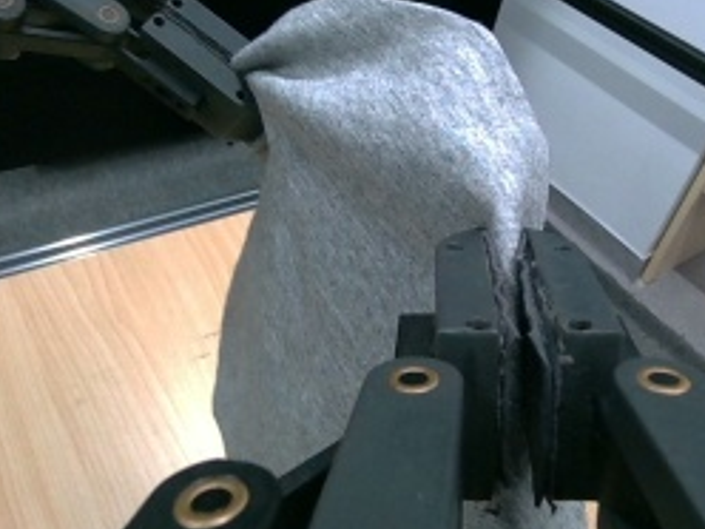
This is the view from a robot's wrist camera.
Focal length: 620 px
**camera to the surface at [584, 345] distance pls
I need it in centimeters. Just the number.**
7.6

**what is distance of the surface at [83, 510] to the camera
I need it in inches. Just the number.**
18.9

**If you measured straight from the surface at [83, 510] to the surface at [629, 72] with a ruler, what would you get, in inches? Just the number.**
55.9

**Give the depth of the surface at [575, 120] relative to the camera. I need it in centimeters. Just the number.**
159.5

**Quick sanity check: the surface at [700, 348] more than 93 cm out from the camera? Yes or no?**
Yes

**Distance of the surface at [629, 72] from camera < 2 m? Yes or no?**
Yes

